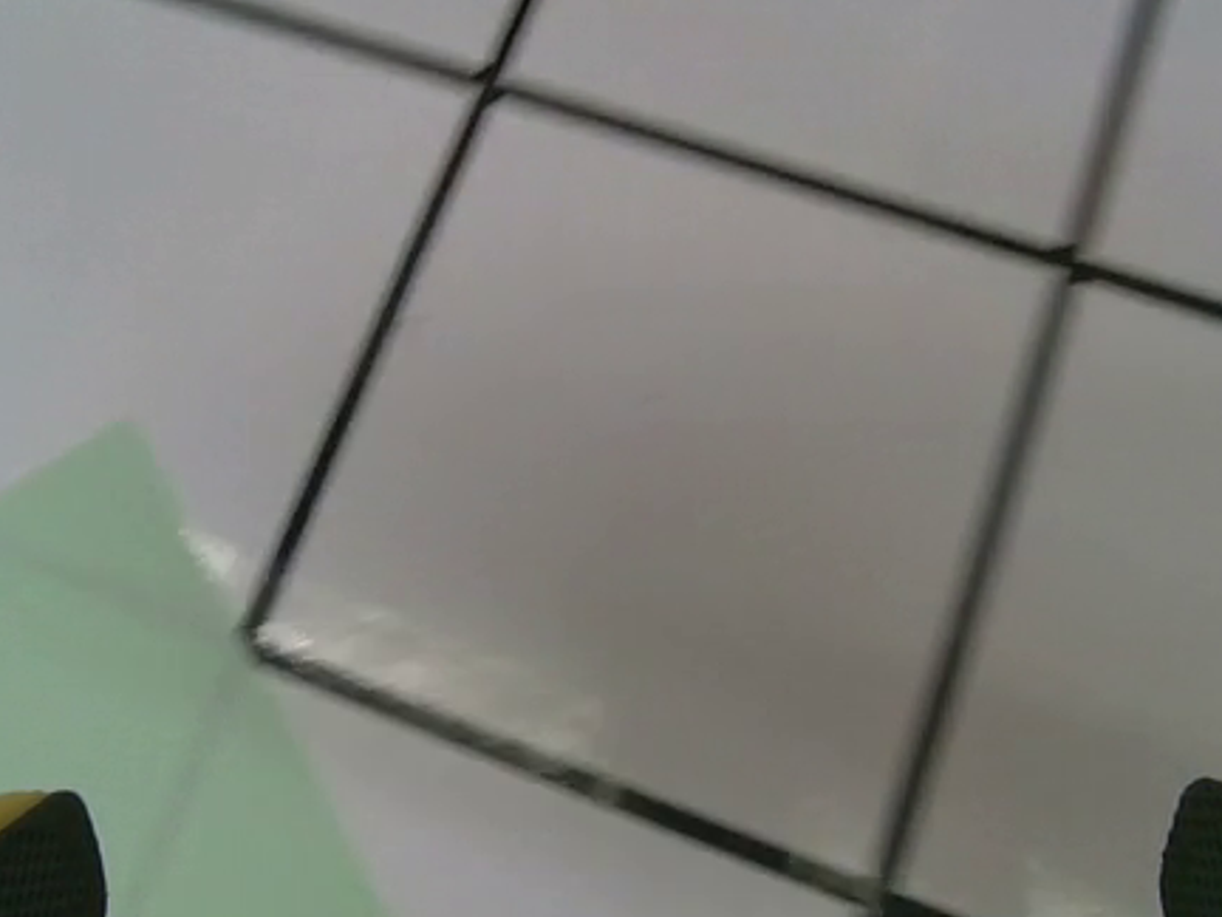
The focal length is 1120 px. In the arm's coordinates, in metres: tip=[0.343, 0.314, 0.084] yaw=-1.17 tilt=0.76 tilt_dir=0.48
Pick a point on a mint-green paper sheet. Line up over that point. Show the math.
Mint-green paper sheet: pixel (46, 646)
Spot straight below the gripper: (666, 815)
Error right in the picture ≈ -0.095 m
Error up in the picture ≈ 0.025 m
Picture right, in the arm's axes = (cos(yaw), sin(yaw)) = (cos(-1.17), sin(-1.17)) = (0.390, -0.921)
Picture up, in the arm's axes = (-sin(yaw), cos(yaw)) = (0.921, 0.390)
Move = error right × picture right + error up × picture up = -0.095 × (0.390, -0.921) + 0.025 × (0.921, 0.390) = (-0.014, 0.097) m
Goal = tip + move = (0.343, 0.314) + (-0.014, 0.097) = (0.329, 0.411) m
Distance to move = √((-0.014)² + 0.097²) = 0.098 m
Already lined up (within 0.02 m)? 0.098 ≥ 0.02, so no
